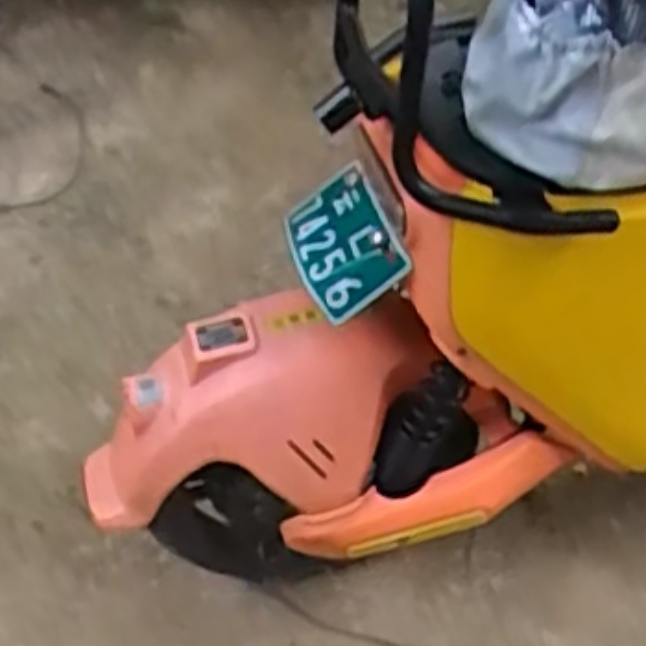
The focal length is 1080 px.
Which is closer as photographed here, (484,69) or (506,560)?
(484,69)

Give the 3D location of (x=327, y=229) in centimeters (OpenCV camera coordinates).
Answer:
(0.4, -8.6, 101.7)

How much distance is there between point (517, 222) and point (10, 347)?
88.3 centimetres

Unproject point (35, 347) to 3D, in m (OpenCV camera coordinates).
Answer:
(-0.399, 0.036, 1.518)

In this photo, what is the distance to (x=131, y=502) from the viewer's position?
1.14m

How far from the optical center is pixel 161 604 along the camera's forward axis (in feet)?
4.47

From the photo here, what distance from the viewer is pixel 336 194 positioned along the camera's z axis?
3.402 ft

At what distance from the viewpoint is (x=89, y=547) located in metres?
1.38

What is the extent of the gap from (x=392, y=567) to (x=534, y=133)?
713 millimetres

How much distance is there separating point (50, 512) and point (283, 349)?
57.5cm

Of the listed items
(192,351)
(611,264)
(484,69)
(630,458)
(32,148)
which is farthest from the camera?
(32,148)

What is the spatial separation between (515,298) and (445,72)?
8.32 inches

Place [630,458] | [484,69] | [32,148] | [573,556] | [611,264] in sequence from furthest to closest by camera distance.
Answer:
[32,148] → [573,556] → [630,458] → [611,264] → [484,69]

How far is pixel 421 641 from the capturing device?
1342 mm

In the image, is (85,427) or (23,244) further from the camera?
(23,244)

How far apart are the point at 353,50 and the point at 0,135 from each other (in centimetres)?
84.8

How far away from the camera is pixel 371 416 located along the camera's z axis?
1.07 metres

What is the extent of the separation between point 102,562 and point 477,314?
2.142 ft

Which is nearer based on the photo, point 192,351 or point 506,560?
point 192,351

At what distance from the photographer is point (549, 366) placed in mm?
1073

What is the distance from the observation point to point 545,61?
0.81m

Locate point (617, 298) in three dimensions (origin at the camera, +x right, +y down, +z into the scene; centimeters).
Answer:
(27.3, -2.3, 100.7)

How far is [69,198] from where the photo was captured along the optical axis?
169.1 centimetres
